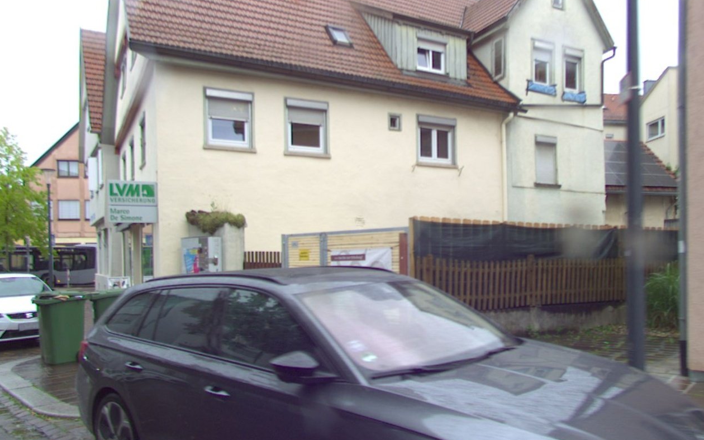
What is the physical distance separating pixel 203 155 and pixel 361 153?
3.88m

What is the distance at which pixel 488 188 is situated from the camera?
15.8m

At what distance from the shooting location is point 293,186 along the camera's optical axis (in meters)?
13.3

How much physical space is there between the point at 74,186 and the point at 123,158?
97.5 feet

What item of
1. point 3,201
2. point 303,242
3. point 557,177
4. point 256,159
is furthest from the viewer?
point 3,201

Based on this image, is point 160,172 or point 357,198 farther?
point 357,198

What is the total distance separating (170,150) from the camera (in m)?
12.2

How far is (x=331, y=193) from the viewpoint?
45.0ft

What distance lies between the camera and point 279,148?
13.3 metres

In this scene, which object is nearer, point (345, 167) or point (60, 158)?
point (345, 167)

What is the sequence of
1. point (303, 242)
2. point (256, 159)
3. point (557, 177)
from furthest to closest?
point (557, 177) → point (256, 159) → point (303, 242)

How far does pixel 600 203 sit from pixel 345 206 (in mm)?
9163

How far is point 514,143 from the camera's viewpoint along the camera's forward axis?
16358 millimetres

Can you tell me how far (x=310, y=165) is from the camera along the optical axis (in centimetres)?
1355

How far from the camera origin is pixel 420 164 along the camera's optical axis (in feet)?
48.7

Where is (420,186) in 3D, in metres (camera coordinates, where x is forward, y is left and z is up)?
(14.86, -1.84, 0.85)

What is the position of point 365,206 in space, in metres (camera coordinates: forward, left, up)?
(14.10, -0.35, 0.31)

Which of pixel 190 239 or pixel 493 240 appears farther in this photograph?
pixel 190 239

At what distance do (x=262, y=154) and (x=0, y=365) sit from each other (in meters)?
6.61

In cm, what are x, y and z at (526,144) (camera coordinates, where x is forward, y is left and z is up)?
(1666, -523, 216)

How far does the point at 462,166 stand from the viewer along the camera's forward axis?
15.5 m

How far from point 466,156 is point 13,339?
1147 centimetres

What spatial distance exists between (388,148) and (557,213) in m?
6.16
